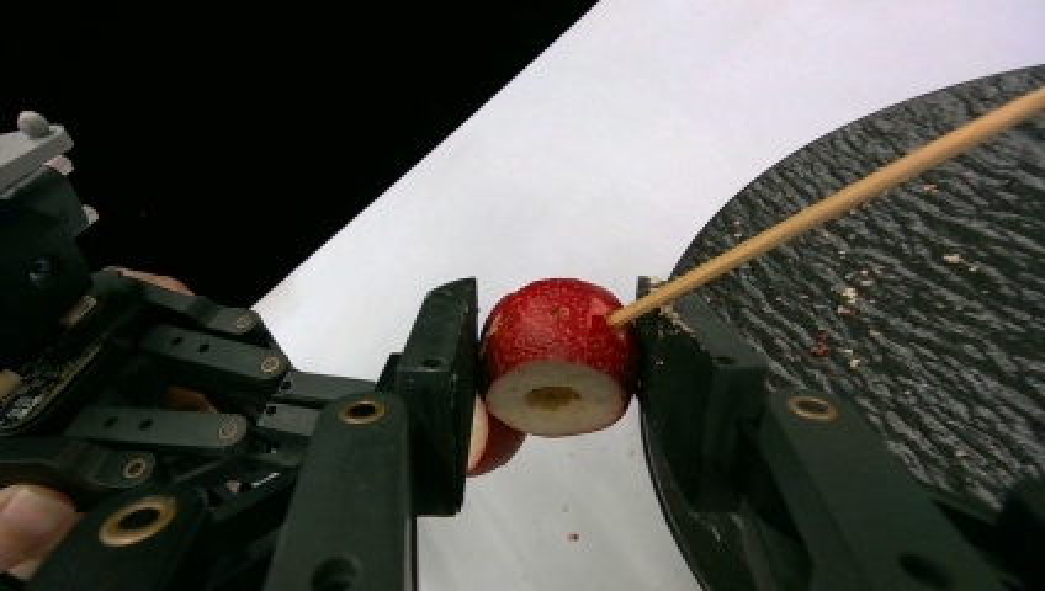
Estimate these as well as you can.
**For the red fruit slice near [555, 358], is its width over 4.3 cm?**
No

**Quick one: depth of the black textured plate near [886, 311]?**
16.3 cm

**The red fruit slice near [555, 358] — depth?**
8.9 cm

